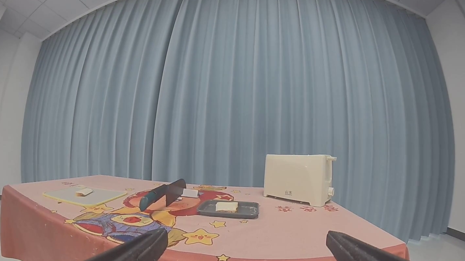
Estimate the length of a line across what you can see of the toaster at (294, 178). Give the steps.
Actual size ≈ 23.1 cm
Endpoints: (264, 176), (331, 181)
Apparent size = √((331 − 264)² + (181 − 176)²) = 67 px
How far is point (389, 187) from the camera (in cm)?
126.1
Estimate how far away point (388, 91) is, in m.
1.265
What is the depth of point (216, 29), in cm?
135.3
